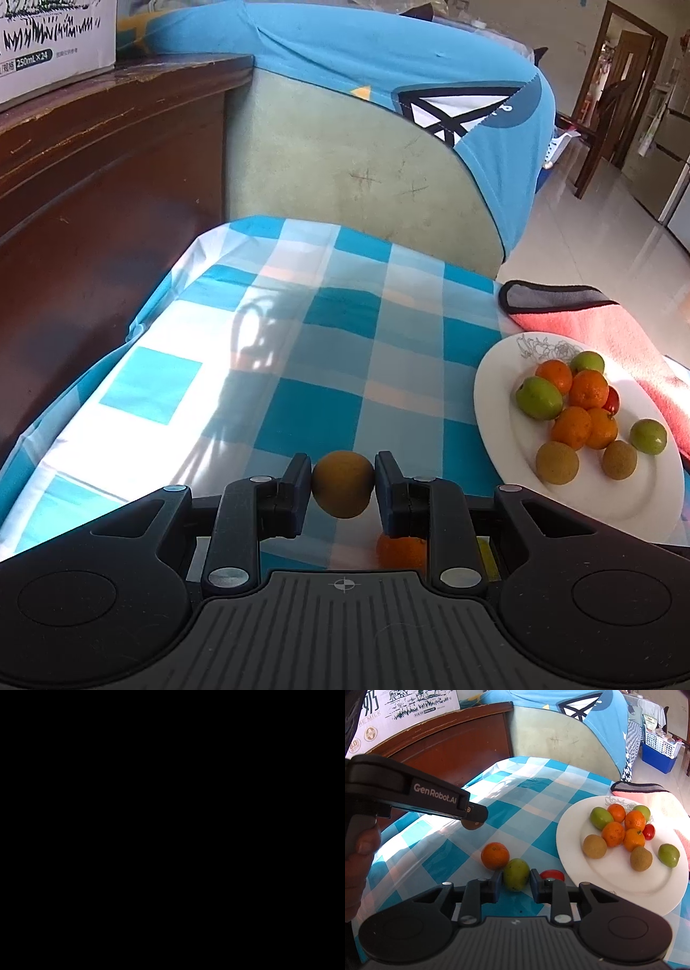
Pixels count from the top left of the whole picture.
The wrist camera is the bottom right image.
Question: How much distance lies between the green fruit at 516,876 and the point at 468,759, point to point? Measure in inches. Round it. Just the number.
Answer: 13

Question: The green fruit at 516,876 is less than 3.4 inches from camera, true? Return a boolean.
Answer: false

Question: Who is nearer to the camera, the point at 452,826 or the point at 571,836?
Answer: point at 571,836

